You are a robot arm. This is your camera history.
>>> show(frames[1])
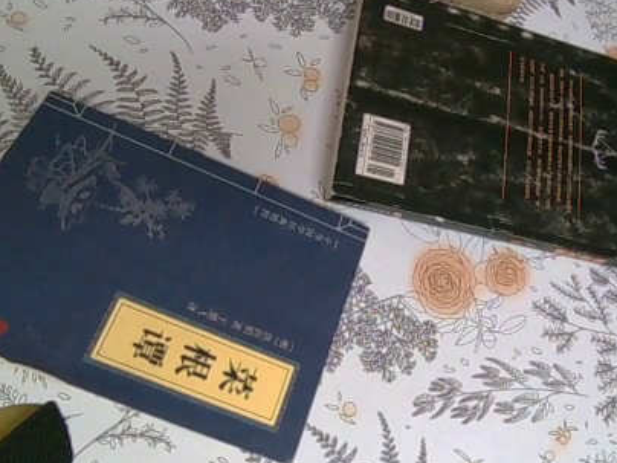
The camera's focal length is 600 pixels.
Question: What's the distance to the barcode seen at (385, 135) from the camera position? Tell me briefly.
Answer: 34.0 centimetres from the camera.

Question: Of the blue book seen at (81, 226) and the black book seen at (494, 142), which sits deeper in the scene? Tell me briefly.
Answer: The black book is the more distant one.

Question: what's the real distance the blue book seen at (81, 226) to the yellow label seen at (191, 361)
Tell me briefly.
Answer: It's about 8.3 centimetres.

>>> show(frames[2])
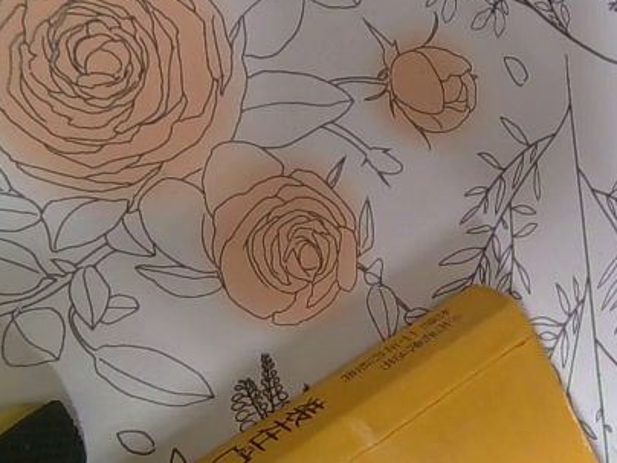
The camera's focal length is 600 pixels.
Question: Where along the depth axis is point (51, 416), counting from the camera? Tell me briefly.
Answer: Depth: 9.3 centimetres.

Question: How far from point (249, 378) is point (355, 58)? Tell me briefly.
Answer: Looks like 5.9 centimetres.

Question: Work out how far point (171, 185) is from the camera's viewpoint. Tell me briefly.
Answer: 9.7 centimetres from the camera.

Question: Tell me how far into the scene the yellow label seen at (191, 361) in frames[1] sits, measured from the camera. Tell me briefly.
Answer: It's about 28.8 centimetres away.

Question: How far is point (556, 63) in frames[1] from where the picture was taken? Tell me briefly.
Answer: 38.4 centimetres.

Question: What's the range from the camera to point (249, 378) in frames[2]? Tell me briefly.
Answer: Roughly 10.5 centimetres from the viewpoint.

